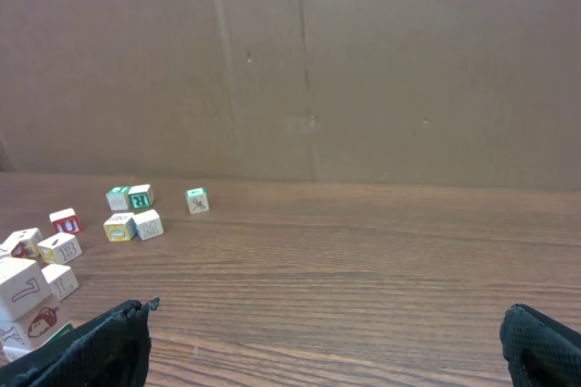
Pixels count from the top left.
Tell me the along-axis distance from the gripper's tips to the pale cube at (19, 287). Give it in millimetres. Something like 144 millimetres.
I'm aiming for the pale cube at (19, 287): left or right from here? Left, judging by the image.
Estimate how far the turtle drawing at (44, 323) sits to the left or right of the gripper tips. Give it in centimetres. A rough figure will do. 25 centimetres left.
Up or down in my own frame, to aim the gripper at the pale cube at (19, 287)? Shift down.
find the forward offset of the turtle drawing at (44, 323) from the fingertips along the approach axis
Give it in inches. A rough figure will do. 6 inches in the pointing direction.
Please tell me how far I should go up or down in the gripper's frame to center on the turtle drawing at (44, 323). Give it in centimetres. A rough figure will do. Go 15 centimetres down.
